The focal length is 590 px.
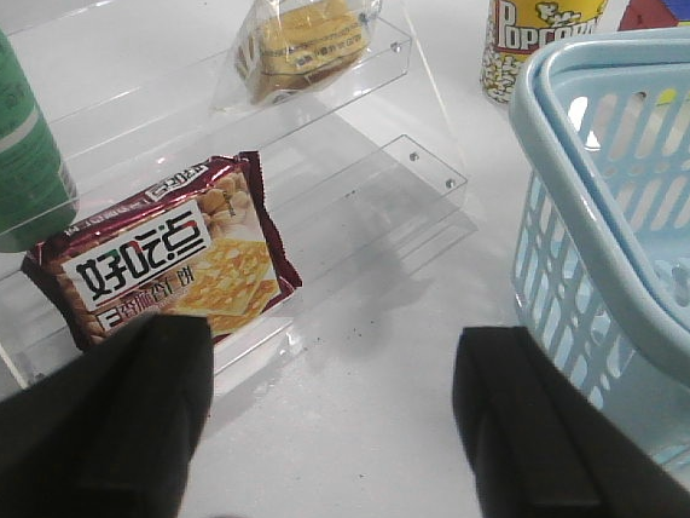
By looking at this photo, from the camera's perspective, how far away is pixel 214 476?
14.78 inches

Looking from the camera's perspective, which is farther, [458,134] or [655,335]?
[458,134]

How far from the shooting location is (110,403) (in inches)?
3.51

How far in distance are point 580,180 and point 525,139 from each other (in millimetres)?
47

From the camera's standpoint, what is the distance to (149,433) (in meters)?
0.09

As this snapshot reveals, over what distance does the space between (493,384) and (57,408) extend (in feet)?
0.21

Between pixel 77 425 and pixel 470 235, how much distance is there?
440 millimetres

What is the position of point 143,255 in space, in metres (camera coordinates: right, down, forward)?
(-0.116, -0.002, 0.341)

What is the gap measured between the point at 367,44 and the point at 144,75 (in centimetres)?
32.9

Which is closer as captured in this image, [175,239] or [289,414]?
[175,239]

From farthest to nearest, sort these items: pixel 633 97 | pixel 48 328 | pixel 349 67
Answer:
pixel 48 328, pixel 349 67, pixel 633 97

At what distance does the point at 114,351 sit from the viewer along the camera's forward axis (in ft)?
0.32

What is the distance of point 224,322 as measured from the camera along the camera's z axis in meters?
0.40

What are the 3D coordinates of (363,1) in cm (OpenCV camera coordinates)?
(1.2, -17.4, 39.4)

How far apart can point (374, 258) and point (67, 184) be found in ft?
0.76

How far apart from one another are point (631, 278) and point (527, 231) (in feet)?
0.51

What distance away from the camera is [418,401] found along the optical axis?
405mm

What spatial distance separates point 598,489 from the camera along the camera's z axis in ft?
0.24

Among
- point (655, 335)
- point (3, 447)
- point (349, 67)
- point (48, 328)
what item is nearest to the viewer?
point (3, 447)

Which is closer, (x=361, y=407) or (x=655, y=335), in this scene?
(x=655, y=335)

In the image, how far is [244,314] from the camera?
0.41 m

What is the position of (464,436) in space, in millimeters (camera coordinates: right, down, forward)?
(21, 32, 109)

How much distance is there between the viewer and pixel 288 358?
16.67 inches
